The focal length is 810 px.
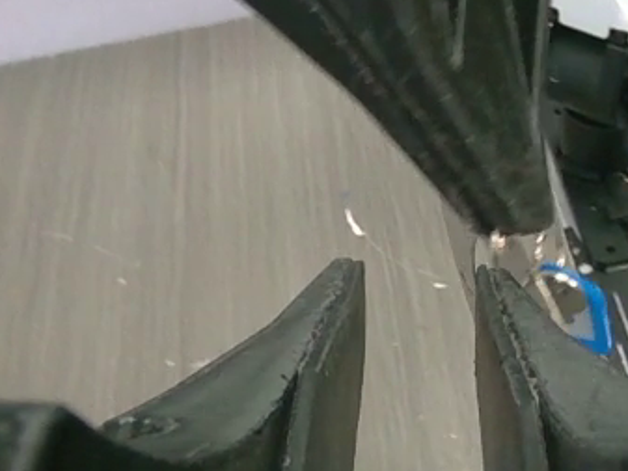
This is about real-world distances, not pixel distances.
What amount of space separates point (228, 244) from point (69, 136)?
21.4 centimetres

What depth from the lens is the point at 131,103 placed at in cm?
76.4

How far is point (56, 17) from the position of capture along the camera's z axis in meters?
0.83

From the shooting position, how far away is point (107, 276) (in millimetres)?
645

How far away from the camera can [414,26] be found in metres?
0.14

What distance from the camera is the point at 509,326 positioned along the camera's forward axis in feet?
0.35

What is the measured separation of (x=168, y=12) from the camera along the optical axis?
82.4 cm

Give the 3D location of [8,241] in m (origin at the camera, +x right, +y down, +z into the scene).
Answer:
(-0.243, 0.003, 0.692)

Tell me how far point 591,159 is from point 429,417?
219mm

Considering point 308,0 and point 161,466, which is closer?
point 161,466

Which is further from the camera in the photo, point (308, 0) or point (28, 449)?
point (308, 0)

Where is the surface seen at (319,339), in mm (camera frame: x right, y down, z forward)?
(1, 13, 104)

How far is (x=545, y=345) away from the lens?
0.322 feet

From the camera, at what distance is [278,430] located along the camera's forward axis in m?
0.08

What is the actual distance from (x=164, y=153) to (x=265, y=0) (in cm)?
57.8

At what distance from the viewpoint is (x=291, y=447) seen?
7.5 cm

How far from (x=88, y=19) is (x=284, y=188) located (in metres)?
0.32

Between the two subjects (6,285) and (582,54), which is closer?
(582,54)

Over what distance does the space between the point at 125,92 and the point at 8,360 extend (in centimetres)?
27.7

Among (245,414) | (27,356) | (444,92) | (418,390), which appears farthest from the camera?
(27,356)

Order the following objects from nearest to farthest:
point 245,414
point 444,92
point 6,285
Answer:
point 245,414
point 444,92
point 6,285

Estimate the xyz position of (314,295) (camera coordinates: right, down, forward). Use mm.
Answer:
(1, 9, 127)
